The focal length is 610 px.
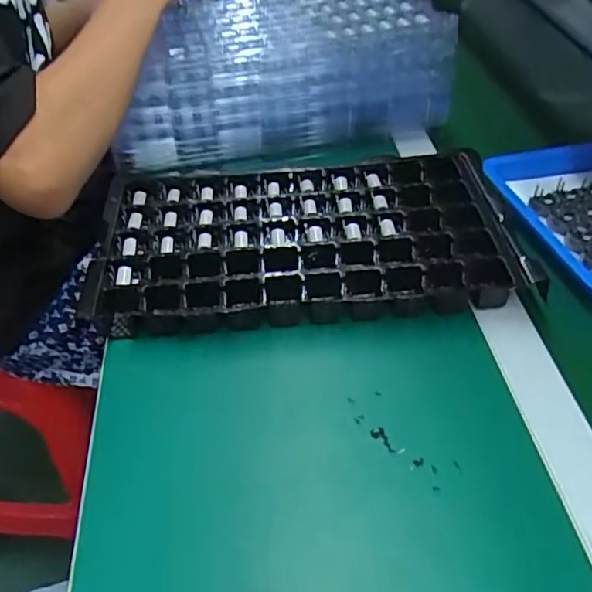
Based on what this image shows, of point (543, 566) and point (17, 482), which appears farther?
point (17, 482)

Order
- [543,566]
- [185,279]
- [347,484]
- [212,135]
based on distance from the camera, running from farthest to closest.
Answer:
[212,135] → [185,279] → [347,484] → [543,566]

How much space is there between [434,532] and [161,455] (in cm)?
18.7

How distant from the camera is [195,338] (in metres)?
0.480

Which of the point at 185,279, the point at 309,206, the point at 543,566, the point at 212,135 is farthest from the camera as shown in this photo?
the point at 212,135

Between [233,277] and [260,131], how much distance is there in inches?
8.47

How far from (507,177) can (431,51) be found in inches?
6.07

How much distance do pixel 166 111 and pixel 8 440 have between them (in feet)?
2.532

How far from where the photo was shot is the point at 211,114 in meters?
0.616

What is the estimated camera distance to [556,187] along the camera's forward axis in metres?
0.615

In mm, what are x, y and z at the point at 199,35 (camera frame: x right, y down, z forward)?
(-103, -276, 648)

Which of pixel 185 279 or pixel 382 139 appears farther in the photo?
pixel 382 139

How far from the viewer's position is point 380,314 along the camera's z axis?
48.9 cm

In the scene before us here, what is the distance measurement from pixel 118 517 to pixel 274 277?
213 mm

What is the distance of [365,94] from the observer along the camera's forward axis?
2.120ft

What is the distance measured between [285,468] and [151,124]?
15.02 inches

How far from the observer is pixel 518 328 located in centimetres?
48.1

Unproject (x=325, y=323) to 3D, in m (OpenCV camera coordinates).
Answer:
(0.024, 0.022, 0.494)

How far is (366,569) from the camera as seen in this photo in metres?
0.373

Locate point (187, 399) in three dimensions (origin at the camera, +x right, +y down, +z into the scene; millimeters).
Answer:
(-80, 76, 449)

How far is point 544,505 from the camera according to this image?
1.233 feet

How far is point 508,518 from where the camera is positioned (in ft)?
1.230

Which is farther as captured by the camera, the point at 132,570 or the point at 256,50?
the point at 256,50
